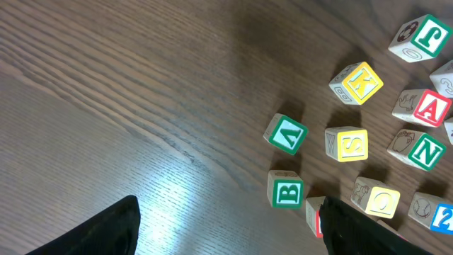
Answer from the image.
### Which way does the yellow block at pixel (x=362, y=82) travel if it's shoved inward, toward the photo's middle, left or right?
Left

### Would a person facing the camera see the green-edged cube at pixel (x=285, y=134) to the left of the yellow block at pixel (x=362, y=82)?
No

